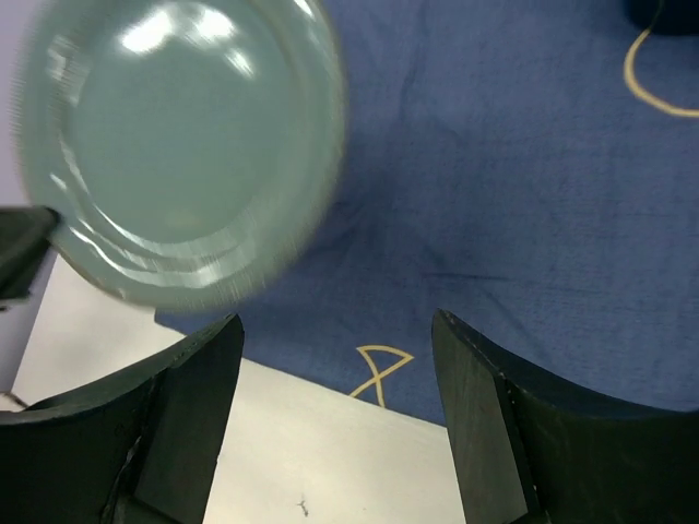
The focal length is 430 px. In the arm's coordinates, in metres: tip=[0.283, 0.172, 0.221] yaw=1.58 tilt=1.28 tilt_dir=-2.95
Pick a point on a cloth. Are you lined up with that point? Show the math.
Cloth: pixel (518, 197)
Spot straight below the gripper: (486, 372)
Offset right in the picture ≈ 0.040 m
Offset up in the picture ≈ 0.123 m
Picture right, in the arm's axes = (cos(yaw), sin(yaw)) = (cos(1.58), sin(1.58)) = (-0.009, 1.000)
Picture up, in the arm's axes = (-sin(yaw), cos(yaw)) = (-1.000, -0.009)
Move = offset right × picture right + offset up × picture up = 0.040 × (-0.009, 1.000) + 0.123 × (-1.000, -0.009) = (-0.123, 0.039) m
Goal = tip + move = (0.283, 0.172) + (-0.123, 0.039) = (0.160, 0.211) m
Length of the move = √((-0.123)² + 0.039²) = 0.129 m
Lined up (within 0.02 m)? 0.129 ≥ 0.02, so no
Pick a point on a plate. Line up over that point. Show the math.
Plate: pixel (180, 124)
Spot straight below the gripper: (486, 372)
Offset right in the picture ≈ -0.116 m
Offset up in the picture ≈ 0.135 m
Picture right, in the arm's axes = (cos(yaw), sin(yaw)) = (cos(1.58), sin(1.58)) = (-0.009, 1.000)
Picture up, in the arm's axes = (-sin(yaw), cos(yaw)) = (-1.000, -0.009)
Move = offset right × picture right + offset up × picture up = -0.116 × (-0.009, 1.000) + 0.135 × (-1.000, -0.009) = (-0.134, -0.117) m
Goal = tip + move = (0.283, 0.172) + (-0.134, -0.117) = (0.149, 0.055) m
Length of the move = √((-0.134)² + (-0.117)²) = 0.178 m
Already lined up (within 0.02 m)? 0.178 ≥ 0.02, so no
